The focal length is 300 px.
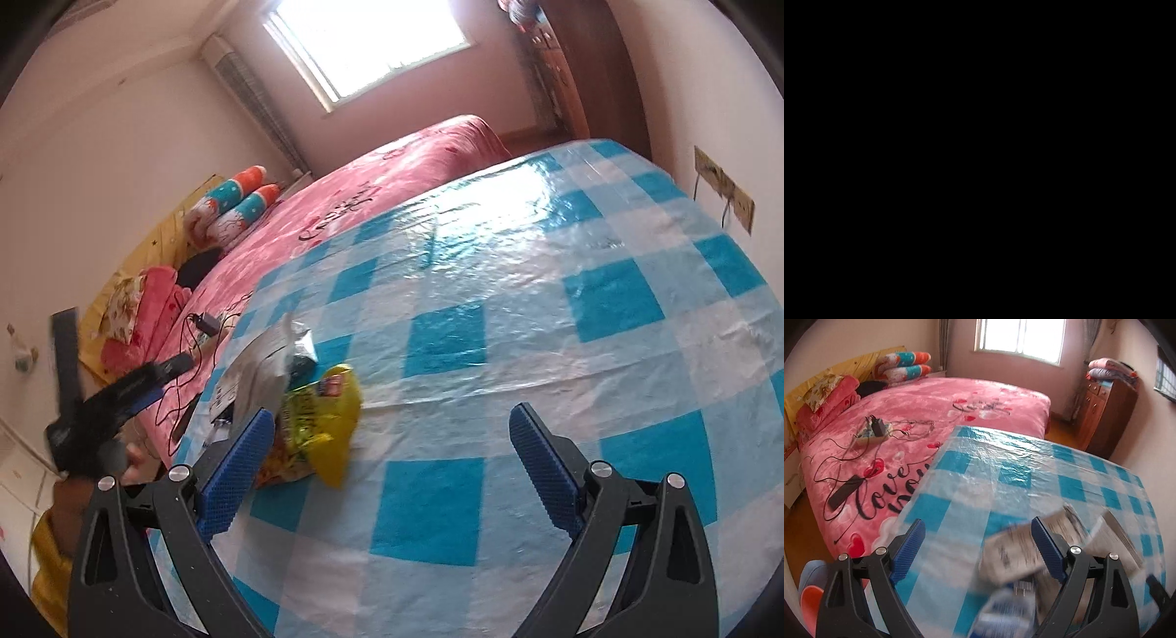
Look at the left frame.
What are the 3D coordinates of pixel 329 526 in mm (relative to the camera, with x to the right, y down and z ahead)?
(-38, 118, 147)

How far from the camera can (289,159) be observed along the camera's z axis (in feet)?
8.536

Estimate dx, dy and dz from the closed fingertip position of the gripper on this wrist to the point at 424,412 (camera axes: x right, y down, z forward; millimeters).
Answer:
(17, 15, 42)

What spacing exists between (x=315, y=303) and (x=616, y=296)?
297mm

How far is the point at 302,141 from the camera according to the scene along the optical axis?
2.499 m

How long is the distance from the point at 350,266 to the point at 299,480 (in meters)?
0.247

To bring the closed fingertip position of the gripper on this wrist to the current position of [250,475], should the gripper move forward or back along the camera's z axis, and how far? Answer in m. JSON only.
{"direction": "back", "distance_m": 0.042}

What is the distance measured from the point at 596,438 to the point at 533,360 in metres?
0.059

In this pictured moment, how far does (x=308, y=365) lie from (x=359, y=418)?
0.270 ft

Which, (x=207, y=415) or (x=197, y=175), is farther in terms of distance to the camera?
(x=197, y=175)

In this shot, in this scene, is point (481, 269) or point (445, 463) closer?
point (445, 463)

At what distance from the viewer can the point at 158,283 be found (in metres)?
1.349

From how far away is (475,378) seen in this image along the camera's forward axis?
169mm

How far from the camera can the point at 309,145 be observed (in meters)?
2.515

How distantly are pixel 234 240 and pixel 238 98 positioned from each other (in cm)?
175.7

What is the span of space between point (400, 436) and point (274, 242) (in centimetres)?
111.9

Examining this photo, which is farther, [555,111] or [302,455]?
[555,111]

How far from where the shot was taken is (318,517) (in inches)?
6.08

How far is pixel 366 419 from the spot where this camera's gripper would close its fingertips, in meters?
0.068

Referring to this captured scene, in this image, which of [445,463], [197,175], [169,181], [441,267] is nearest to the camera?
[445,463]

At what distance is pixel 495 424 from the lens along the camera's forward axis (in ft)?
0.472

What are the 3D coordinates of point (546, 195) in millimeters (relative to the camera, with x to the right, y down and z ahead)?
(147, -125, 247)

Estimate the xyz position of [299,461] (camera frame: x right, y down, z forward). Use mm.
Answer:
(-59, 85, 169)

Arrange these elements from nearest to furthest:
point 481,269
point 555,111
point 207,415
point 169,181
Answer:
1. point 481,269
2. point 207,415
3. point 555,111
4. point 169,181

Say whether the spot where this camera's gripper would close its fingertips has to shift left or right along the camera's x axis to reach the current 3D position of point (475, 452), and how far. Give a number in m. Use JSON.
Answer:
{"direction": "right", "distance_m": 0.040}

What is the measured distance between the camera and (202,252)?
6.086ft

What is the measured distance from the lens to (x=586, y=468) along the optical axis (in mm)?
67
